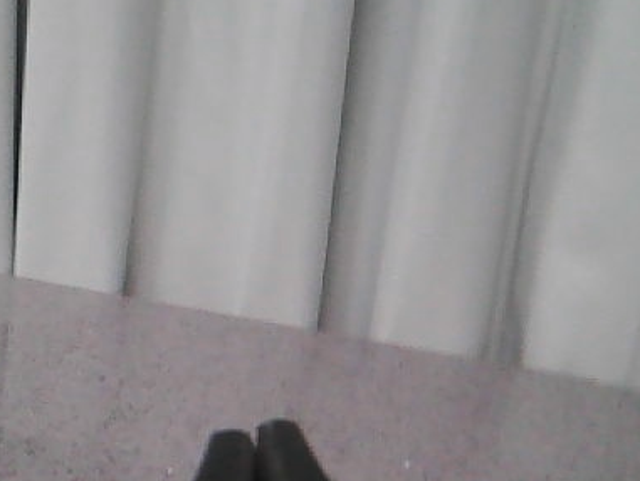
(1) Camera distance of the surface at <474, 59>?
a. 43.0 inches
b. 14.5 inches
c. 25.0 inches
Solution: c
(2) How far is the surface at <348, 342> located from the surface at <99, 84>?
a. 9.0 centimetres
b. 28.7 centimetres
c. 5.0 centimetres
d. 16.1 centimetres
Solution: b
